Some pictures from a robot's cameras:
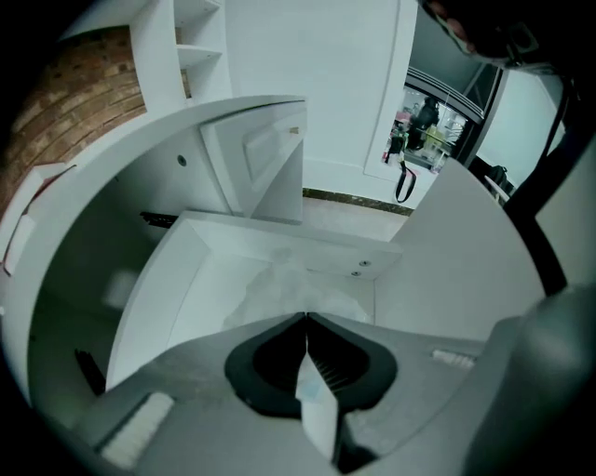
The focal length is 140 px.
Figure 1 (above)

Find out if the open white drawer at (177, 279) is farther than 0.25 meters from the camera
No.
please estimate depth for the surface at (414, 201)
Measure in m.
About 1.019 meters.
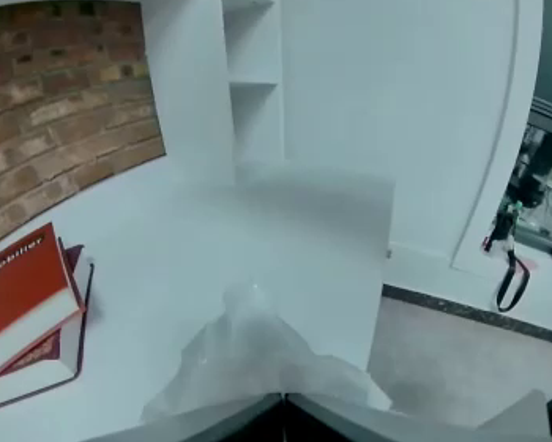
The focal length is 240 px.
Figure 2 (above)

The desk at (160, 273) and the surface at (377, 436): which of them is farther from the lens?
The desk at (160, 273).
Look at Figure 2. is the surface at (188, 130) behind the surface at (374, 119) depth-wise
No.
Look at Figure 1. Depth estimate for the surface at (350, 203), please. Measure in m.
About 1.185 meters.
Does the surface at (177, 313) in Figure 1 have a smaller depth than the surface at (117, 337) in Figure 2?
Yes.
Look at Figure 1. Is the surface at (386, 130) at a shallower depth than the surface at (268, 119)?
No.
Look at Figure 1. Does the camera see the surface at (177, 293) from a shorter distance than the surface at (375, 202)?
Yes.
